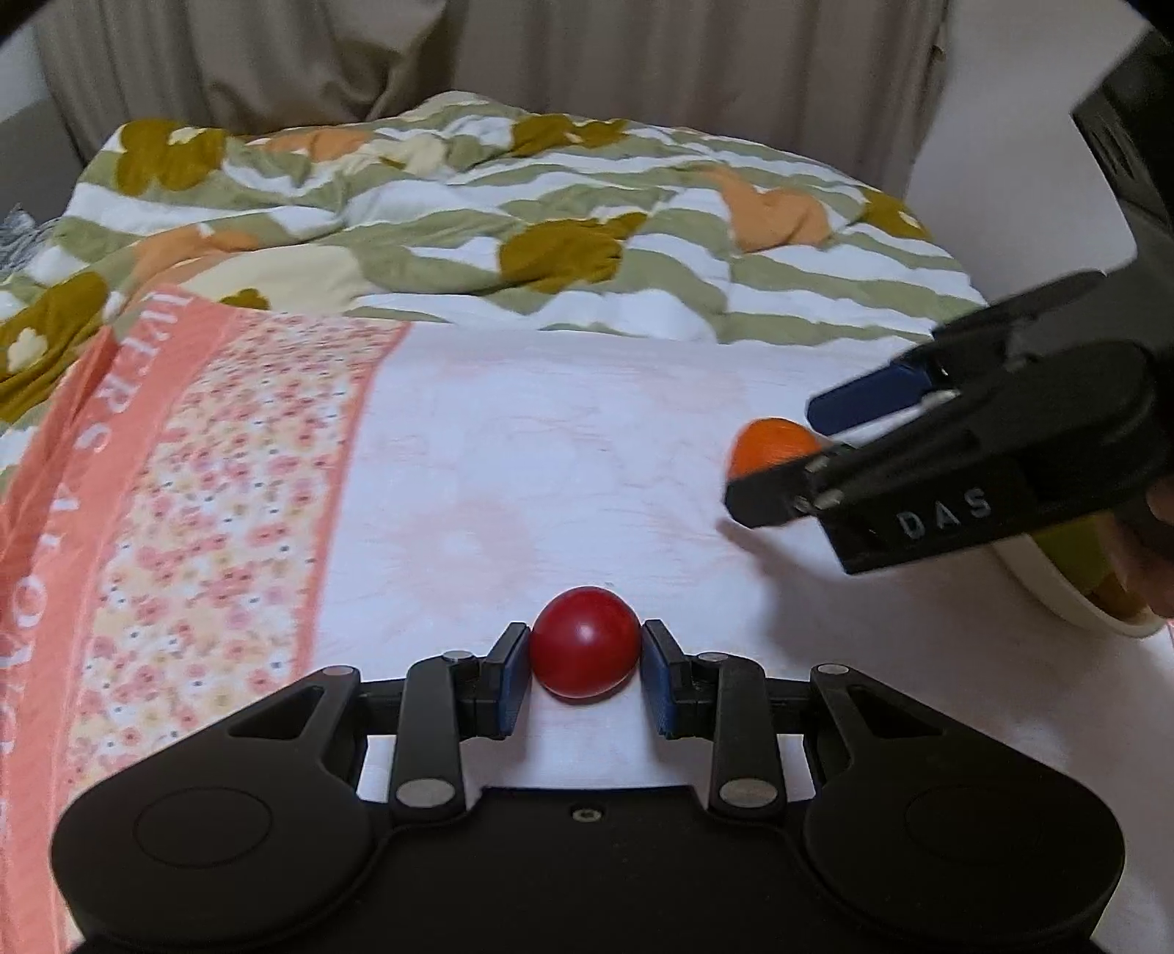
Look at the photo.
The z-distance from the camera to the orange at 768,442 is 0.19 metres.
The real width of the red tomato at 585,641 is roughly 0.03 metres.
The camera sees the red tomato at 585,641 at a depth of 0.14 metres.
